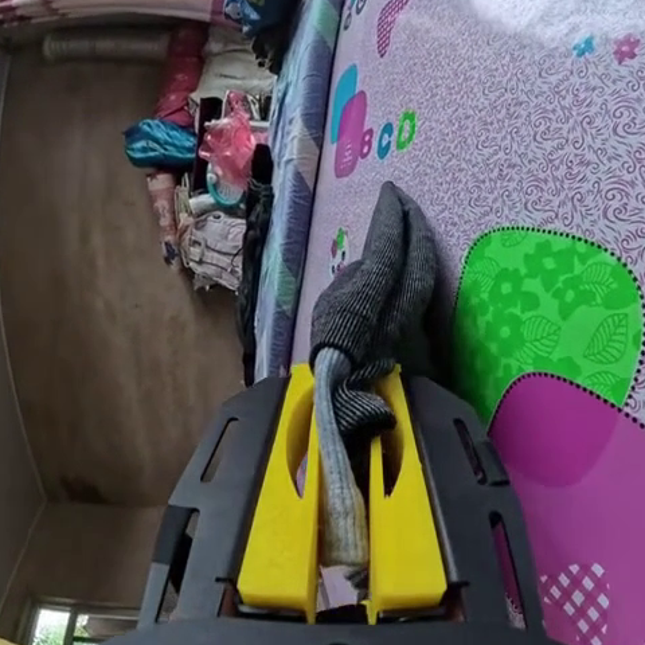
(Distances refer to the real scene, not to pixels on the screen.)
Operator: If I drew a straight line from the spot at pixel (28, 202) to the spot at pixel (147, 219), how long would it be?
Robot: 0.938 m
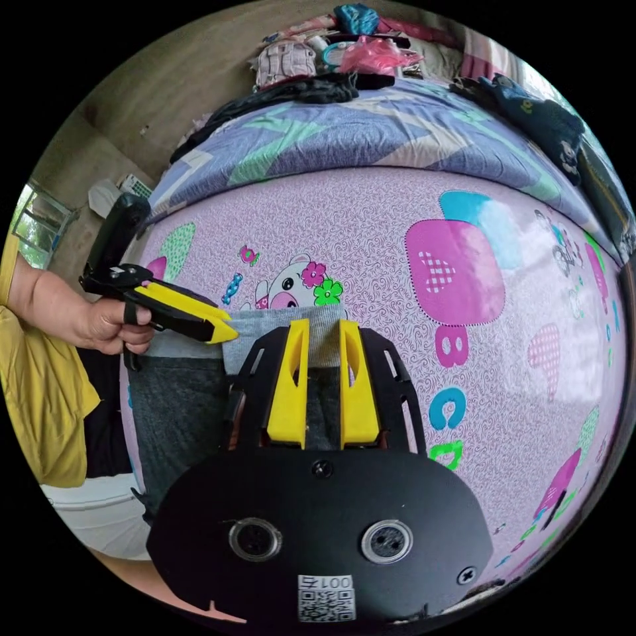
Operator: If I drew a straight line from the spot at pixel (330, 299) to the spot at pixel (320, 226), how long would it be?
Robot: 0.100 m
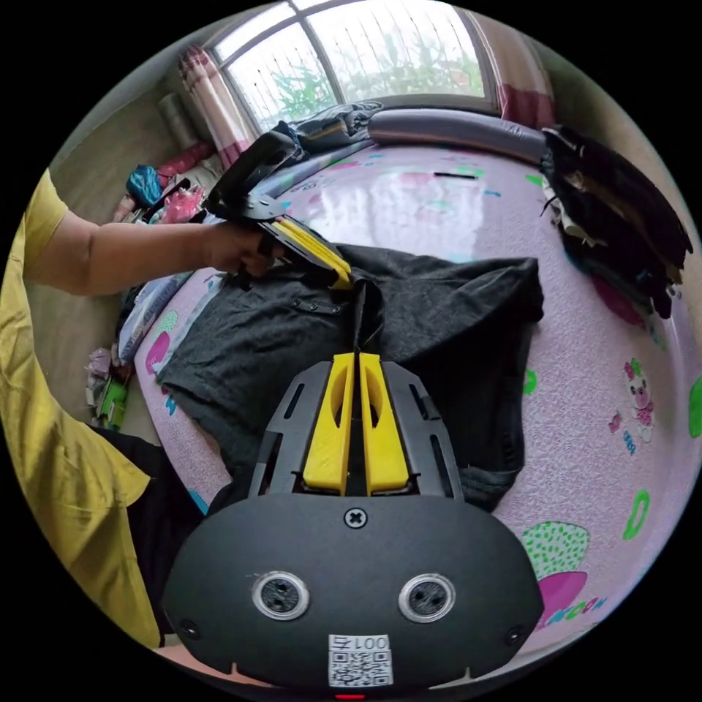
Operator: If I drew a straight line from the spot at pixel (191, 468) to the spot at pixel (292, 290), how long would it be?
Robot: 0.337 m
